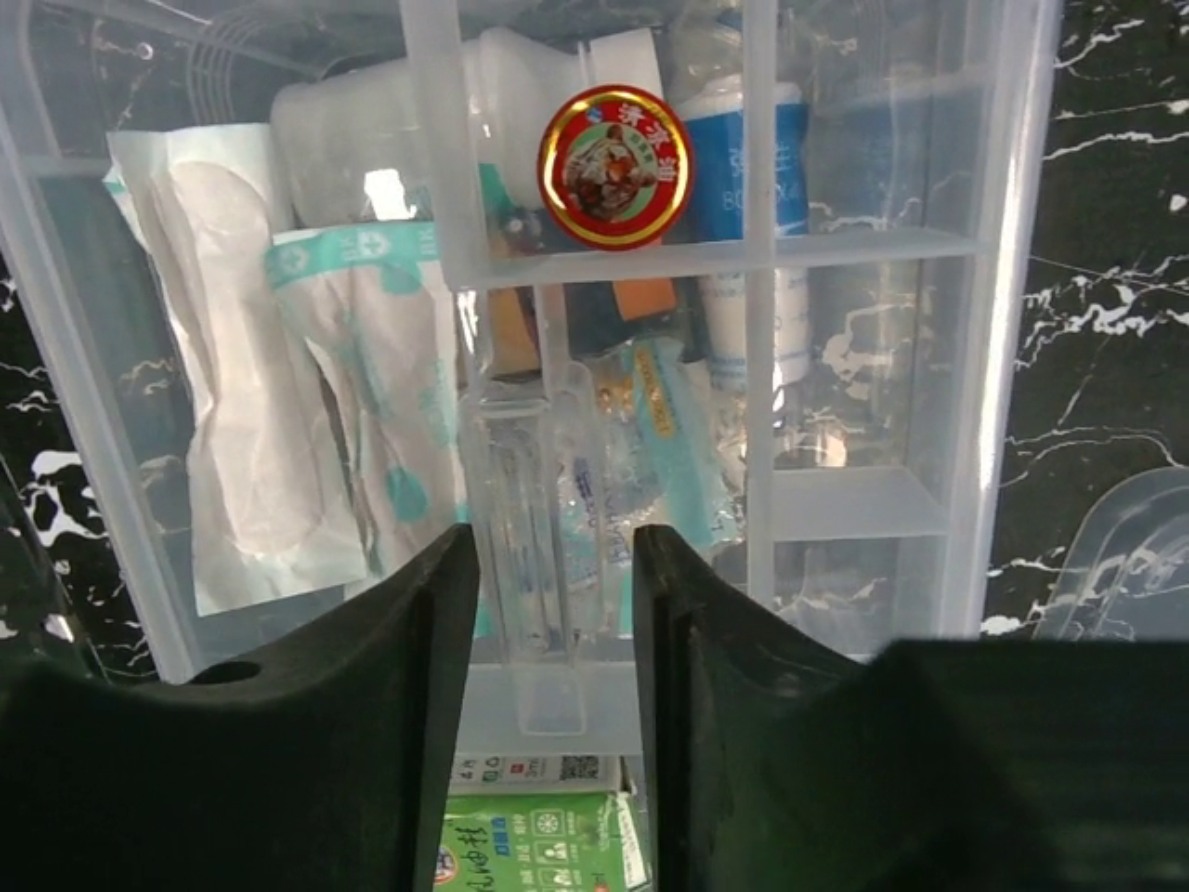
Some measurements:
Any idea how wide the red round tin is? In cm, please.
2.5 cm
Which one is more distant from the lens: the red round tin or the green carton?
the green carton
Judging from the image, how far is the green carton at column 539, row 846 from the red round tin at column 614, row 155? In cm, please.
13.9 cm
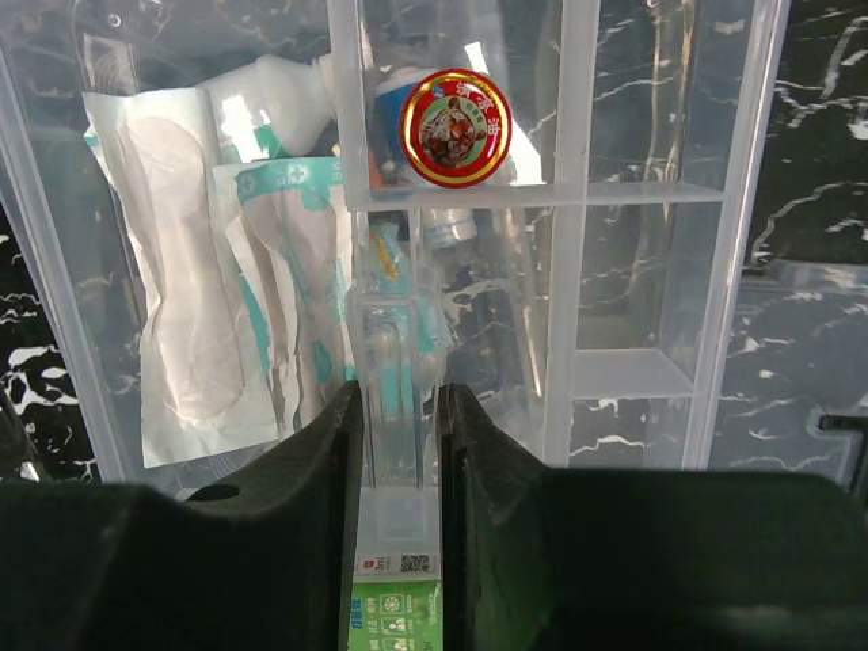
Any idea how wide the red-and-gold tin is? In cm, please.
2.5 cm
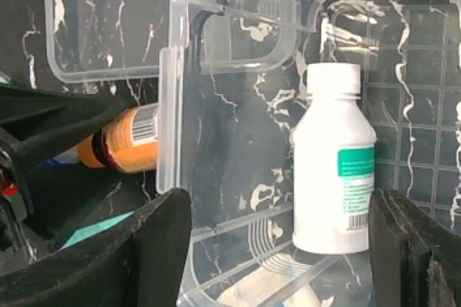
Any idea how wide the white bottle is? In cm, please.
4.3 cm
